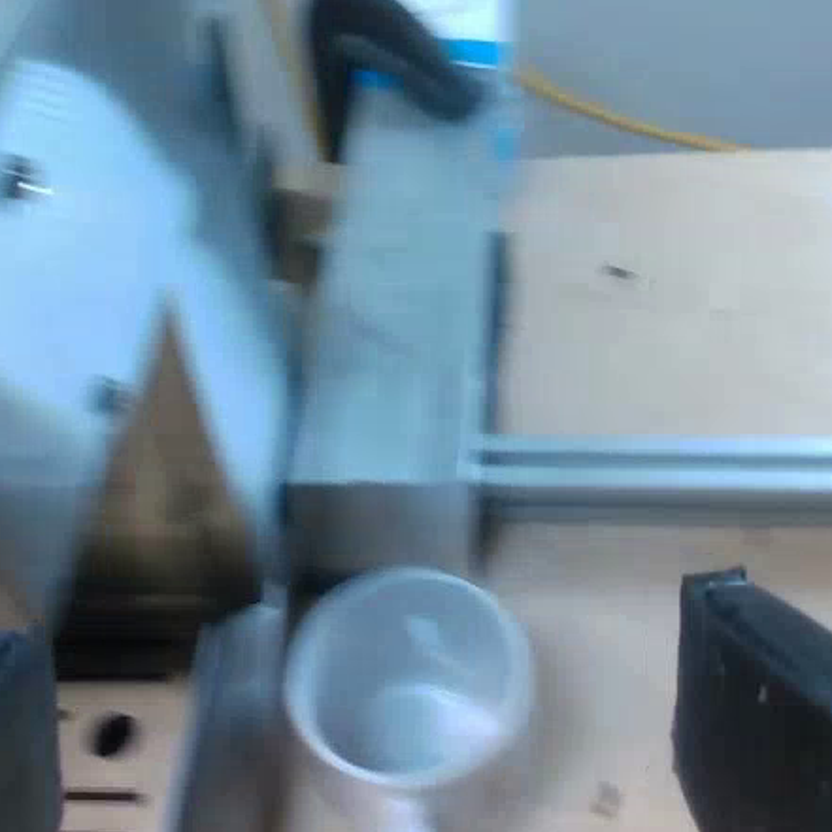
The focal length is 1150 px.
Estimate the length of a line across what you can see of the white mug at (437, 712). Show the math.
True span ≈ 8.0 cm
Edges: (287, 712), (531, 712)
Apparent span = 531 − 287 = 244 px
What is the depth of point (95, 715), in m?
0.43
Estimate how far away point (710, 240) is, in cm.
62.0
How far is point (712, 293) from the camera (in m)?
0.60
